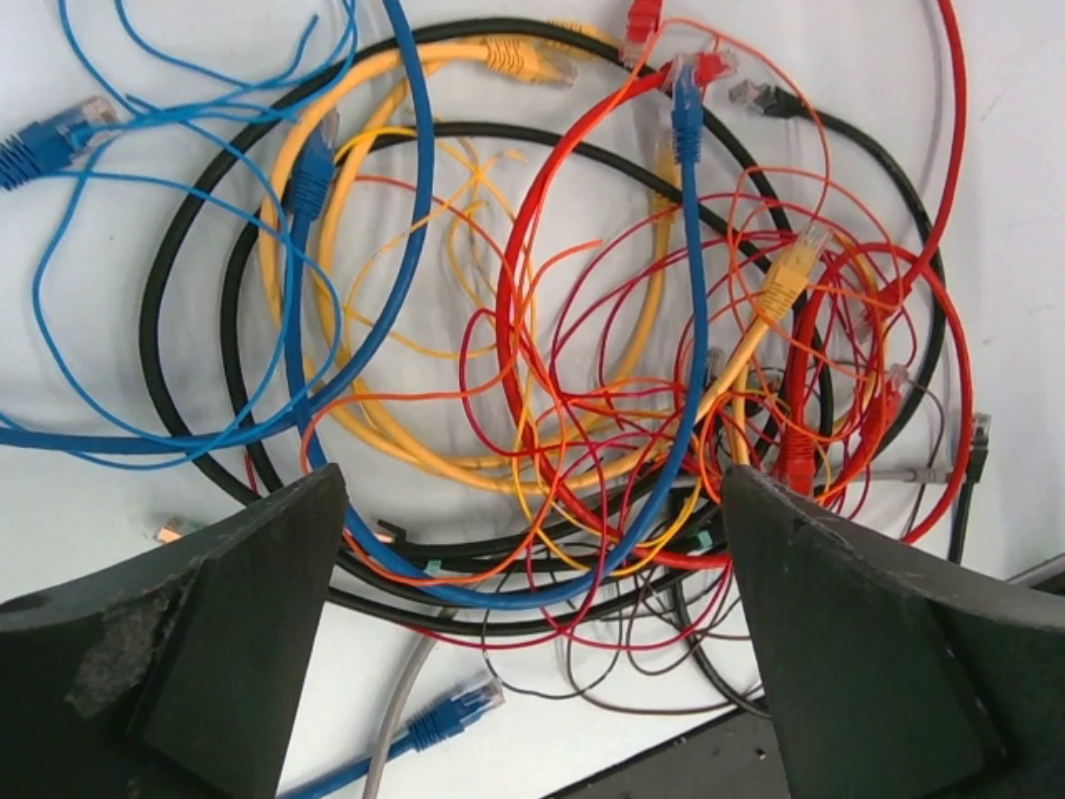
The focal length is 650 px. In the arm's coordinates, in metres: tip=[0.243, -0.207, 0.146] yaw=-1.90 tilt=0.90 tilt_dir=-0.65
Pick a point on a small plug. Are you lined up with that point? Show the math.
Small plug: pixel (42, 148)
Where the gripper would land if lowered vertically: (415, 432)
Offset right in the image ~ -0.125 m
Offset up in the image ~ 0.099 m
Image right, in the arm's axes = (cos(yaw), sin(yaw)) = (cos(-1.90), sin(-1.90)) = (-0.323, -0.946)
Image up, in the arm's axes = (-sin(yaw), cos(yaw)) = (0.946, -0.323)
Move = offset right * image right + offset up * image up = -0.125 * (-0.323, -0.946) + 0.099 * (0.946, -0.323) = (0.134, 0.086) m
New position = tip + move = (0.243, -0.207) + (0.134, 0.086) = (0.377, -0.121) m
Length of the move = sqrt(0.134**2 + 0.086**2) = 0.159 m
Lined up (within 0.02 m)? 0.159 >= 0.02, so no
